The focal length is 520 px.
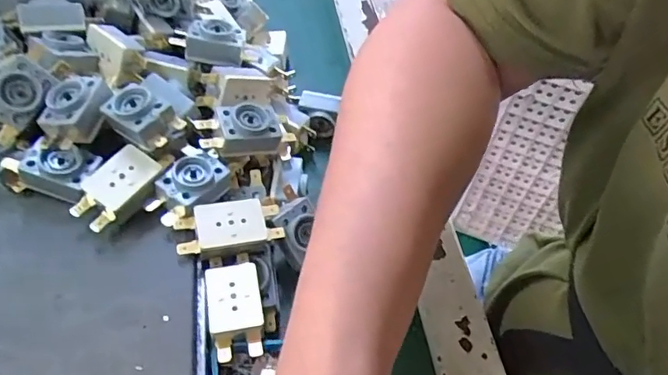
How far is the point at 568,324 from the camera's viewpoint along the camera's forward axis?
1.037 ft

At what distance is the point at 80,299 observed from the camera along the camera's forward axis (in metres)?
0.27

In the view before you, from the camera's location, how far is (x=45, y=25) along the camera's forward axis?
33.3 centimetres

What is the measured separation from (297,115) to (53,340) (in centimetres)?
20.8

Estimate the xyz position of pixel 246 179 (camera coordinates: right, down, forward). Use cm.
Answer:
(-5.8, -0.5, 34.5)

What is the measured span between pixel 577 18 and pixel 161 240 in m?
0.24

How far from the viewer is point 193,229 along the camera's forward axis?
297 millimetres

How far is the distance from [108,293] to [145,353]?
40 millimetres

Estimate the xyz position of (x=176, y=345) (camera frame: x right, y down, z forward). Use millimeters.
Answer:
(-79, 79, 262)

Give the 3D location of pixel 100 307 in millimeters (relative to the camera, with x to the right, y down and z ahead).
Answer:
(-120, 62, 269)

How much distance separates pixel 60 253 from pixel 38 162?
0.05 m

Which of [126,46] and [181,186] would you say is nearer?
[181,186]

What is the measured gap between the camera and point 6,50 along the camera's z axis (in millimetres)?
322

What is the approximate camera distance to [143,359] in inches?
10.06

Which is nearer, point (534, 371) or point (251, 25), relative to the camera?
point (534, 371)

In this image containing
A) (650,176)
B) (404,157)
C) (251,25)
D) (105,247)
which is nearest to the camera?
(404,157)

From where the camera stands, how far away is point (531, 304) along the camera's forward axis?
34.7cm

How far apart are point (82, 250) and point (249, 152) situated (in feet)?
0.36

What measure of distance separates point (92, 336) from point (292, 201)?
130 mm

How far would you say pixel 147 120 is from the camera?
292mm

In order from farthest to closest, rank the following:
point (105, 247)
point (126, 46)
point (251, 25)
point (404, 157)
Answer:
point (251, 25)
point (126, 46)
point (105, 247)
point (404, 157)

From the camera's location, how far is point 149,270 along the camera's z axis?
0.28 m

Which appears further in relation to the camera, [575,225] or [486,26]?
[575,225]
